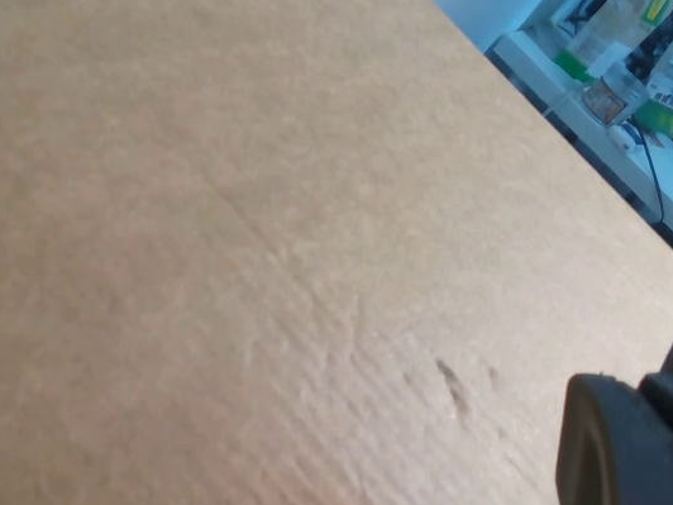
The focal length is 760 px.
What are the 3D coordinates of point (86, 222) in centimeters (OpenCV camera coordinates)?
(-5.1, -0.6, 15.7)

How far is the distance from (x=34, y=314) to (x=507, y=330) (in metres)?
0.124

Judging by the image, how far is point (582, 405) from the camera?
108mm

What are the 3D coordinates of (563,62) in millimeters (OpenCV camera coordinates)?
(356, -298, 1219)

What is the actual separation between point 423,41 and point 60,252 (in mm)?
181

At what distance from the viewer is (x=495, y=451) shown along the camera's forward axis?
17.9 cm

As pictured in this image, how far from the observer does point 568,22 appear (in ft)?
4.278

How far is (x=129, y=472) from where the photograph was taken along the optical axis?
0.130m

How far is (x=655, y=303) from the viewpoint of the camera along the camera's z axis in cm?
26.1

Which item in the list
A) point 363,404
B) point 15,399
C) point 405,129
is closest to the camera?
point 15,399

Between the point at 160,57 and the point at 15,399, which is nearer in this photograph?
the point at 15,399

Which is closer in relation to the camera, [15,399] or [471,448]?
[15,399]

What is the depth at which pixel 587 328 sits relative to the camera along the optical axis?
9.06 inches

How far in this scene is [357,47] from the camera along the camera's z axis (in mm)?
259

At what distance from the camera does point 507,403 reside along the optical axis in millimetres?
191

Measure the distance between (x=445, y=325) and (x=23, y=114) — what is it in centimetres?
11.1

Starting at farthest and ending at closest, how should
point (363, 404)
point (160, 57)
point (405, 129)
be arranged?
point (405, 129) > point (160, 57) > point (363, 404)

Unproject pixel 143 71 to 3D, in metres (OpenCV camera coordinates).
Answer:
(-0.048, -0.045, 0.194)

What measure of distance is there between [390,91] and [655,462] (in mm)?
183

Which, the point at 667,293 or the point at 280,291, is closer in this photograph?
the point at 280,291

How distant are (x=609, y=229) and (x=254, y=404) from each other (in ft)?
0.561

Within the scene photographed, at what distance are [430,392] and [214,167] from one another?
0.075m

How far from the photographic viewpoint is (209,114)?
0.198 metres
